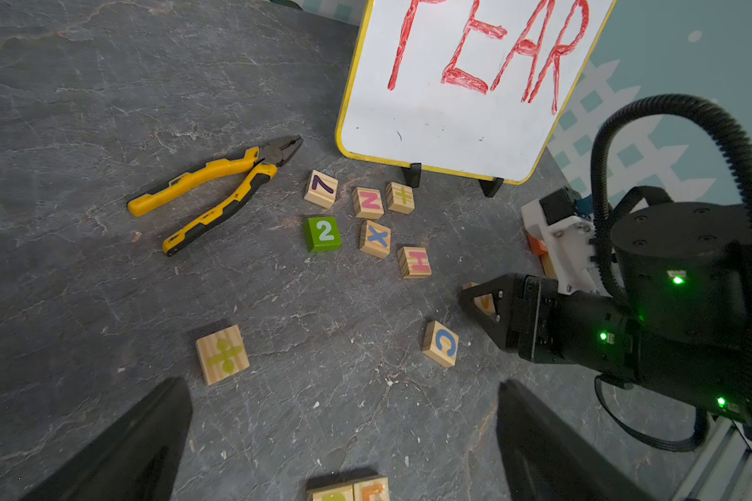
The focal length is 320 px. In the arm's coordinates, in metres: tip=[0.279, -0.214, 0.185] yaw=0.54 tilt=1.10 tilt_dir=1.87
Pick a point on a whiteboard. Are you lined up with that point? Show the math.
Whiteboard: at (437, 118)
Where the gripper would land if lowered straight down: (235, 423)
Offset right in the image ≈ 0.173 m
Offset up in the image ≈ 0.292 m
Image right, in the arm's axes = (cos(yaw), sin(yaw)) = (cos(0.54), sin(0.54)) = (0.858, 0.514)
Image up, in the arm's axes = (-sin(yaw), cos(yaw)) = (-0.514, 0.858)
Move = offset right × image right + offset up × image up = 0.173 × (0.858, 0.514) + 0.292 × (-0.514, 0.858) = (-0.002, 0.339) m
New position = tip + move = (0.279, -0.214) + (-0.002, 0.339) = (0.277, 0.125) m
Distance to move = √((-0.002)² + 0.339²) = 0.339 m
Lined up (within 0.02 m)? 0.339 ≥ 0.02, so no
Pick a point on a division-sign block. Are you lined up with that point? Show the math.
Division-sign block: at (321, 184)
Where the gripper would land if lowered straight down: (235, 423)
Offset right in the image ≈ 0.051 m
Offset up in the image ≈ 0.202 m
Image right, in the arm's axes = (cos(yaw), sin(yaw)) = (cos(0.54), sin(0.54)) = (0.858, 0.514)
Image up, in the arm's axes = (-sin(yaw), cos(yaw)) = (-0.514, 0.858)
Move = offset right × image right + offset up × image up = 0.051 × (0.858, 0.514) + 0.202 × (-0.514, 0.858) = (-0.060, 0.200) m
New position = tip + move = (0.279, -0.214) + (-0.060, 0.200) = (0.219, -0.014) m
Distance to move = √((-0.060)² + 0.200²) = 0.209 m
Lined up (within 0.02 m)? 0.209 ≥ 0.02, so no
